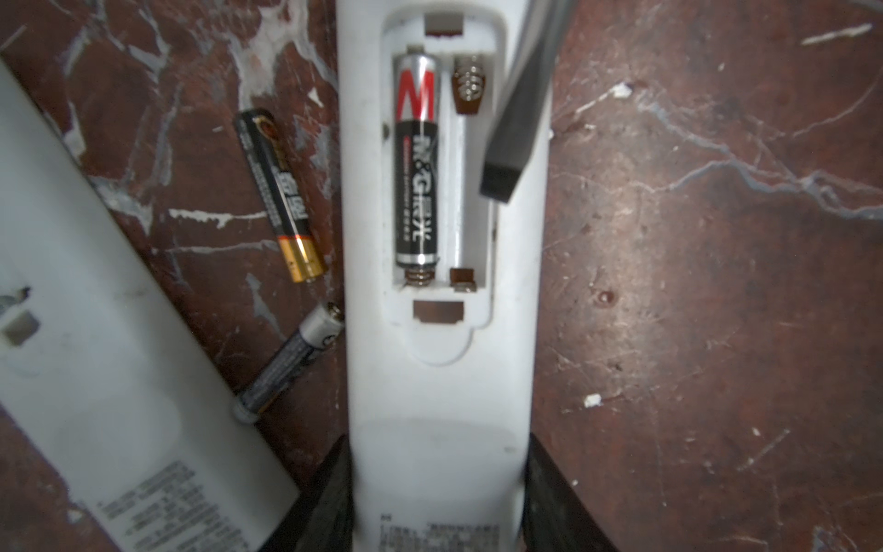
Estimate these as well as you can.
Projected onto the approach axis, the distance from the fingertips to the blue-and-silver battery seen at (320,328) comes to 10 mm.
Looking through the wrist camera, the vertical separation between the gripper's forward line and the blue-and-silver battery seen at (320,328) is 36 mm up.
The lateral offset of the blue-and-silver battery seen at (320,328) from the gripper fingertips is 32 mm left.
